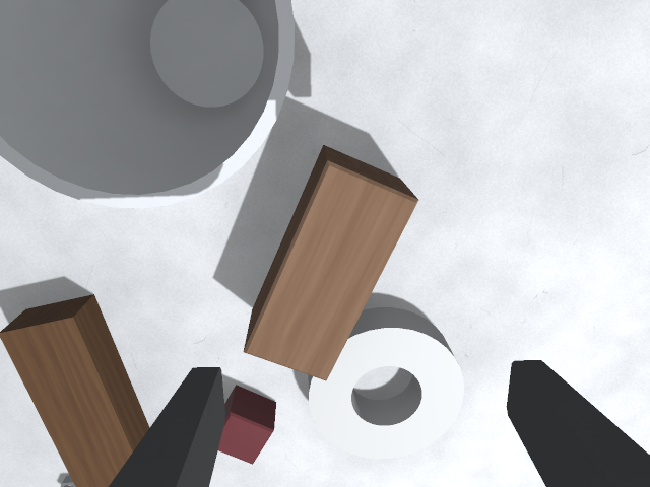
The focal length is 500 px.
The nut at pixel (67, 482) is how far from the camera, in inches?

10

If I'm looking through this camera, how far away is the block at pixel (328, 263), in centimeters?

18

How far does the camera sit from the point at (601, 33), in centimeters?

19

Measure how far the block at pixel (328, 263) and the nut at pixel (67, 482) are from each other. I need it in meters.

0.19

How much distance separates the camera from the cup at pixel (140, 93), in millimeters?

166

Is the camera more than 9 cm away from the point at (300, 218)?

Yes

